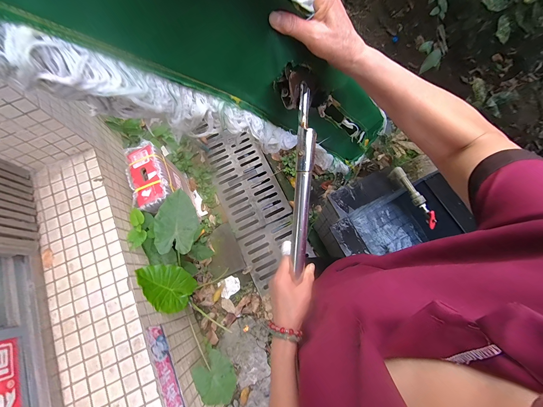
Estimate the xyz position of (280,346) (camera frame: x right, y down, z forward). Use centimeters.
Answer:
(1.3, 21.3, 35.2)

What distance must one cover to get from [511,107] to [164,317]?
234.4 centimetres

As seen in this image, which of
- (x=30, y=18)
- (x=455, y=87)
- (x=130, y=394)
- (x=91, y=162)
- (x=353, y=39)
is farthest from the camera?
(x=455, y=87)

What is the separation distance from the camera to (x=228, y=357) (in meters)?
1.17

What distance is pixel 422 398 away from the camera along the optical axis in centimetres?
17.4

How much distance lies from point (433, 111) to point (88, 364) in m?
1.11

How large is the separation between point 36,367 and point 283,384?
35.09 inches

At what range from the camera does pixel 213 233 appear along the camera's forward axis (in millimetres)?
1391

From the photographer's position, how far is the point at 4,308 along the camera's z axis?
0.77m

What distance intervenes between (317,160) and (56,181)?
3.443ft

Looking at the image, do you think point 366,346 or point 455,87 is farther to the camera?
point 455,87

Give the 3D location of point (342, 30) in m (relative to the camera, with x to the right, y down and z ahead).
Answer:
(0.086, -0.210, 0.288)

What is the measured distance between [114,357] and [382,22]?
2.43 m

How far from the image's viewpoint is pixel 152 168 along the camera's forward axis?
1.08 m

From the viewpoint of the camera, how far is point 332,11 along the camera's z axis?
0.28m

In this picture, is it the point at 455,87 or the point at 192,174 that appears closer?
the point at 192,174

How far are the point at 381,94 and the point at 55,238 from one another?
1151 mm

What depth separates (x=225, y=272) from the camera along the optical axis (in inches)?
51.98

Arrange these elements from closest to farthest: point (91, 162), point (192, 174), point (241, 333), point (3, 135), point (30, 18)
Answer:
point (30, 18) → point (3, 135) → point (91, 162) → point (241, 333) → point (192, 174)

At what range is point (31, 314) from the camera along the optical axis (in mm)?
789

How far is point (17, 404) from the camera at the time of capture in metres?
0.68

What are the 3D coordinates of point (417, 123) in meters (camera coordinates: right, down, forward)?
(0.206, -0.112, 0.334)

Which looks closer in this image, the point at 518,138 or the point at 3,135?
the point at 3,135
